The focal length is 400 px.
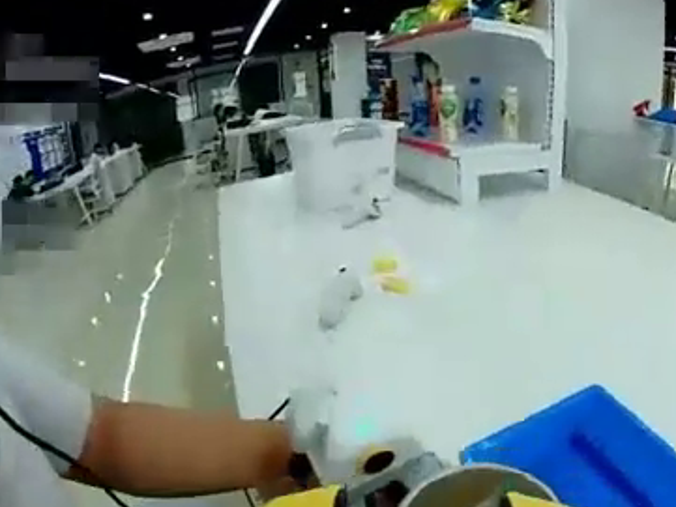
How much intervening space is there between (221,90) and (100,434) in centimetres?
714.8

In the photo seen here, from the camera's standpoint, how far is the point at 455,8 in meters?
0.967

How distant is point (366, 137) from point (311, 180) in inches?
7.48

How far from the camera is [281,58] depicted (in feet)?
20.898

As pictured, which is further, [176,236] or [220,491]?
[176,236]

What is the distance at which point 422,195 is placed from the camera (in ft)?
3.886

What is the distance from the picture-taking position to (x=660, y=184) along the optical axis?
1.982 metres

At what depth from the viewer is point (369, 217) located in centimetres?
104.2

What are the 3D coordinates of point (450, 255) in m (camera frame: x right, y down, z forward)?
(0.228, 0.002, 0.781)

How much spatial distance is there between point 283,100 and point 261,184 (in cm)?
557.9

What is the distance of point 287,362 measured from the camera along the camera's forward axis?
1.785ft

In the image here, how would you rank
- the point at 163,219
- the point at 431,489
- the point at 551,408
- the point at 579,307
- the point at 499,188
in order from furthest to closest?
1. the point at 163,219
2. the point at 499,188
3. the point at 579,307
4. the point at 551,408
5. the point at 431,489

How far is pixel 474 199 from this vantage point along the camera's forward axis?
105.1 cm

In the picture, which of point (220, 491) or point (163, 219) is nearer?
point (220, 491)

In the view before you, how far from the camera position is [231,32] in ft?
18.170

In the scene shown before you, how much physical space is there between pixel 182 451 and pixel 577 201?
1.193 m

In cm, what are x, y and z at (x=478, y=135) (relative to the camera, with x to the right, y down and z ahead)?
(45.4, -41.0, 123.2)

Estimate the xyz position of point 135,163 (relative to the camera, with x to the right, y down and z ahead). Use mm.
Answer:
(-3701, -1675, 6339)

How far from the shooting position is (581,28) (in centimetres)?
193.3

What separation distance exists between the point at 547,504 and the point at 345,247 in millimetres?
809

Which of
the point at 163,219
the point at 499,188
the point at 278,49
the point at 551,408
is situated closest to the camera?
the point at 551,408

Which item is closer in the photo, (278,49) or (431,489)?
(431,489)

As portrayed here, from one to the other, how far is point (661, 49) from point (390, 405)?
3.589m
